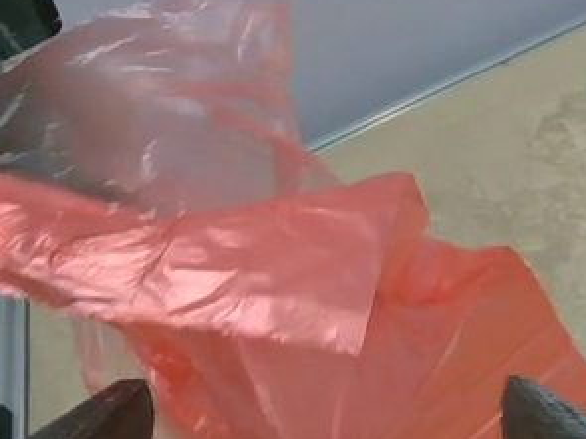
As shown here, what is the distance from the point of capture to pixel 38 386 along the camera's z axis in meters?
0.66

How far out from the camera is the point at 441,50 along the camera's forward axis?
743 mm

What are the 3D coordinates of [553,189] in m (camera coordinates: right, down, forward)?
(0.194, -0.022, 0.578)

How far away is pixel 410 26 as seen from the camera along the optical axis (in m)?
0.72

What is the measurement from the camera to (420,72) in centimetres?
75.4

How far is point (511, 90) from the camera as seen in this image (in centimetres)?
67.0

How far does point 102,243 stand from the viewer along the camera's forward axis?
5.29 inches

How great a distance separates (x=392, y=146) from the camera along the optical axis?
682 mm

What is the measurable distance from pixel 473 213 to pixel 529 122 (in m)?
0.10

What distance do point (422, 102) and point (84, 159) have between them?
0.58 metres

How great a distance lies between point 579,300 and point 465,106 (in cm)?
23.2

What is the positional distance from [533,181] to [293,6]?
10.04 inches

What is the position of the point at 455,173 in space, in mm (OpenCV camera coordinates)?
(131, -36, 630)

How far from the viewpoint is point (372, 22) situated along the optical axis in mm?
712

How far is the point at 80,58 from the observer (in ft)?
0.52

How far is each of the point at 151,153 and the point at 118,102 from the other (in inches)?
0.51

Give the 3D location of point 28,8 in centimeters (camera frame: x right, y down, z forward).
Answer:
(-5.5, -4.3, 17.0)
